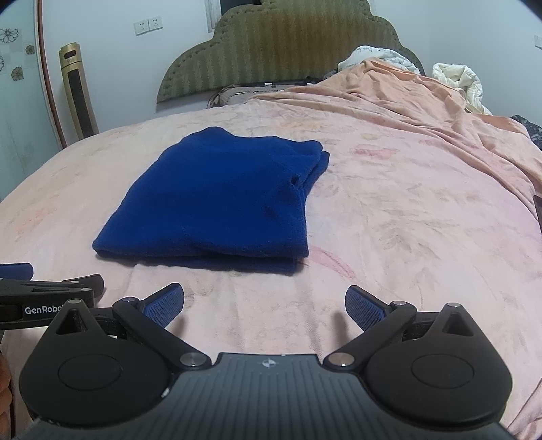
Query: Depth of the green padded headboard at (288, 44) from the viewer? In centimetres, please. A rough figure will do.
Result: 124 cm
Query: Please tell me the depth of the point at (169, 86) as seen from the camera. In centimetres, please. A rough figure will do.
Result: 122 cm
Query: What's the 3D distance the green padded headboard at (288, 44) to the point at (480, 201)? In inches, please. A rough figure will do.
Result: 58 in
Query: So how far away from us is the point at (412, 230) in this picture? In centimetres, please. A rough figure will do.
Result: 22 cm
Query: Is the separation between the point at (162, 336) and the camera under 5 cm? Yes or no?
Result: no
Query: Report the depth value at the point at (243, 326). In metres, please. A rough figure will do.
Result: 0.16 m
